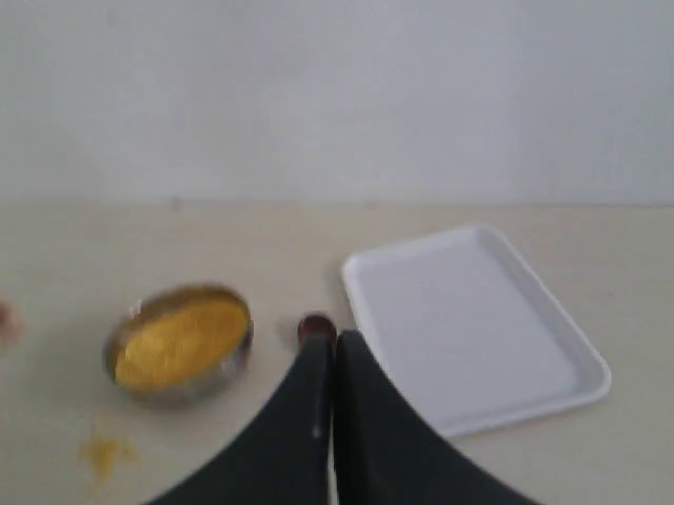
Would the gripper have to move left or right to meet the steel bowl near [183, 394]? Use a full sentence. In this image, the steel bowl near [183, 394] sits on the gripper's left.
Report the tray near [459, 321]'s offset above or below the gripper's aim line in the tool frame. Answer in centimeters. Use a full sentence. The up/down move of the end effector in its own frame that lines it up with the tray near [459, 321] is 20.3 centimeters down.
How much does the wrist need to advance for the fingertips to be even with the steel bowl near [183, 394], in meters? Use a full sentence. The along-axis distance from the fingertips to the steel bowl near [183, 394] works out to 0.274 meters.
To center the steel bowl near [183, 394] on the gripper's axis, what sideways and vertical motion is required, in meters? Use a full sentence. Aligning the claw with the steel bowl near [183, 394] in the tool frame takes 0.127 meters left and 0.219 meters down.
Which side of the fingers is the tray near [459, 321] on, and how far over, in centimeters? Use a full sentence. Seen from the wrist camera, the tray near [459, 321] is offset from the fingertips by 13.4 centimeters right.
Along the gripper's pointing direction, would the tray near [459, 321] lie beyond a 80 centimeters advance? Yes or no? No
